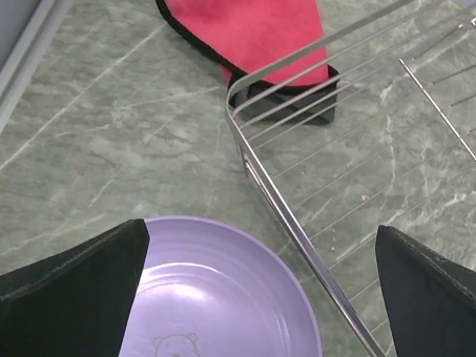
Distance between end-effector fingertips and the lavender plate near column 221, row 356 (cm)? Roughly 17.8 cm.
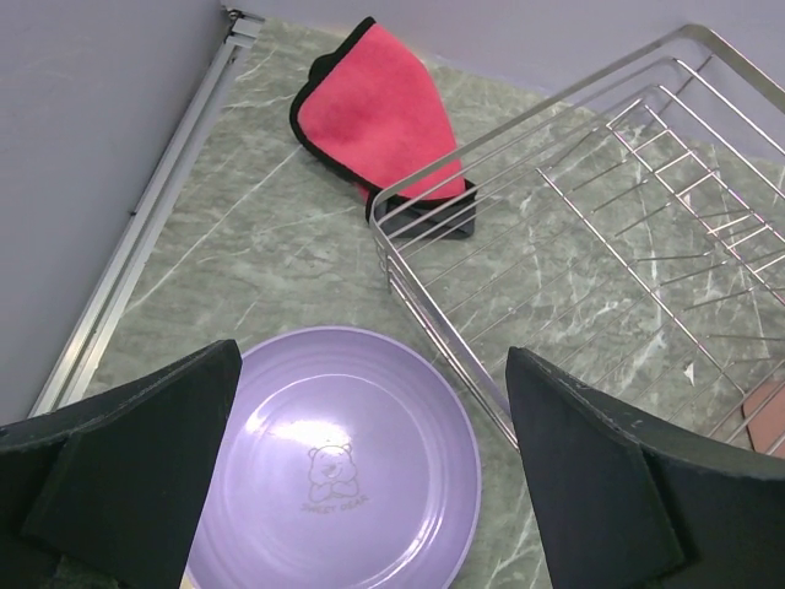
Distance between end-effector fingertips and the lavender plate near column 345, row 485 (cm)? Roughly 21.2 cm.
